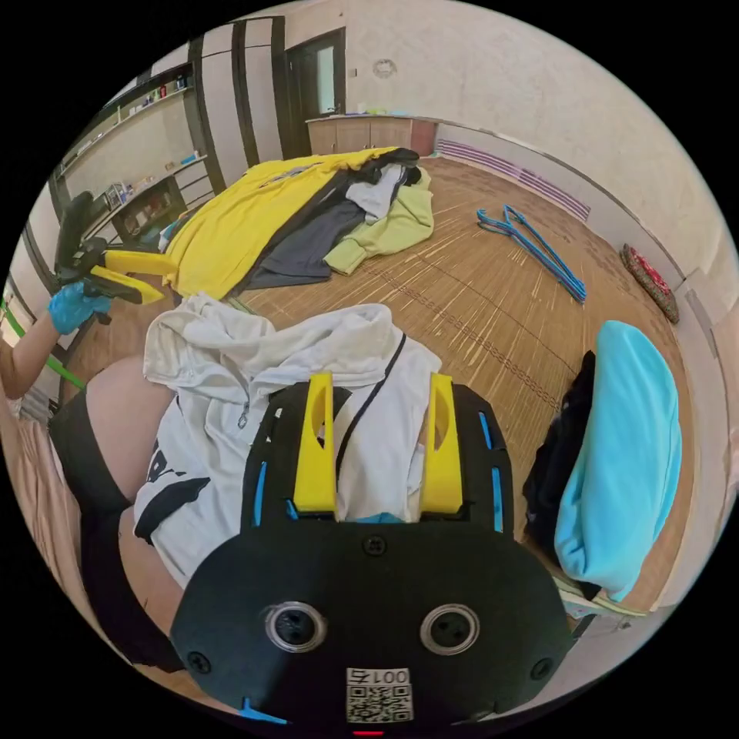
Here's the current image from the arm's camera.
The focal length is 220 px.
### From the camera's point of view, how much farther is pixel 503,354 than pixel 516,535, in cm? Spell it out.
eleven centimetres

### What depth does the camera see pixel 501,346 at, in cm? Spell it out.
twenty-eight centimetres

### What is the true 3D distance from pixel 215,233 to pixel 287,211, in cm? Spell it out.
seventeen centimetres

### I want to know how far pixel 267,205 is from the camera. (in cm) Spell it out.
thirty-eight centimetres

### Does pixel 467,228 fall at a range of less than 27 centimetres from the camera? Reply YES or NO.
NO

### i need the depth for pixel 287,211
(in cm) Spell it out.
thirty-six centimetres

### distance camera pixel 215,233
(in cm) Spell it out.
thirty-four centimetres

